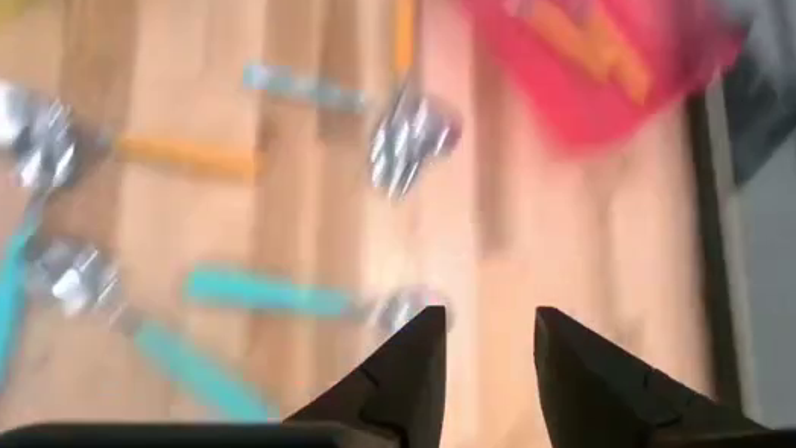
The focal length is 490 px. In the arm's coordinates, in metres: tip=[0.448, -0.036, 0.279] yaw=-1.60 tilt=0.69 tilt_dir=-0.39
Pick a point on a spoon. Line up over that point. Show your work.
Spoon: pixel (75, 277)
Spot straight below the gripper: (355, 367)
Error right in the image: about -0.184 m
Error up in the image: about 0.054 m
Image right, in the arm's axes = (cos(yaw), sin(yaw)) = (cos(-1.60), sin(-1.60)) = (-0.029, -1.000)
Image up, in the arm's axes = (-sin(yaw), cos(yaw)) = (1.000, -0.029)
Move = error right * image right + error up * image up = -0.184 * (-0.029, -1.000) + 0.054 * (1.000, -0.029) = (0.059, 0.182) m
Goal = tip + move = (0.448, -0.036) + (0.059, 0.182) = (0.507, 0.146) m
Length of the move = sqrt(0.059^2 + 0.182^2) = 0.191 m
Already lined up (within 0.02 m)? 0.191 >= 0.02, so no
